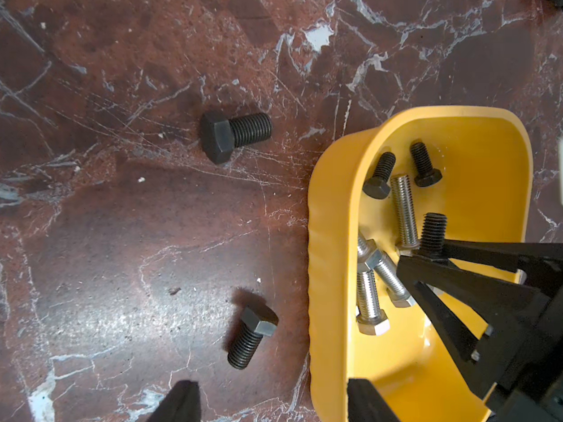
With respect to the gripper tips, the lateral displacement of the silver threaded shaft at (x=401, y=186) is 0.10 meters to the right.
